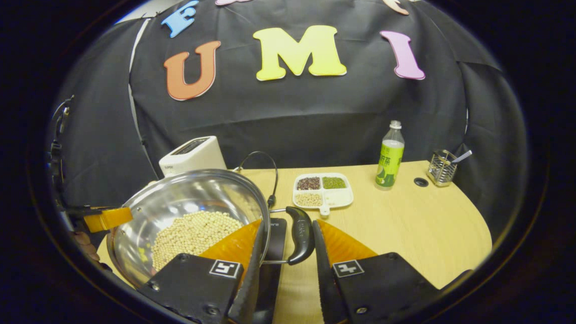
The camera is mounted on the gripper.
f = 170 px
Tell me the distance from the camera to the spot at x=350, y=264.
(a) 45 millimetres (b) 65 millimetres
(b)
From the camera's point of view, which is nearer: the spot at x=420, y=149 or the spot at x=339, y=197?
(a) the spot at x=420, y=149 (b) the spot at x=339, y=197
(b)
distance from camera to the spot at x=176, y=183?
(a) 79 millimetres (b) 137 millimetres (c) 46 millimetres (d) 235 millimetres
(d)
